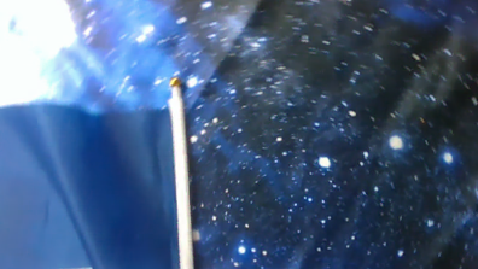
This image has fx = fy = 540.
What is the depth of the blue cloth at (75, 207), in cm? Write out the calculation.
True size: about 12.4 cm
Edge pixels: (70, 108), (79, 267)
Apparent size = sqrt((79 - 70)^2 + (267 - 108)^2) = 159 px
Depth = focal length * true size / apparent size = 540 * 12.4 / 159 = 42.1 cm
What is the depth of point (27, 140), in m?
0.420
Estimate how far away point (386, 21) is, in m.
0.385
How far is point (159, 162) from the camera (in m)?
0.410
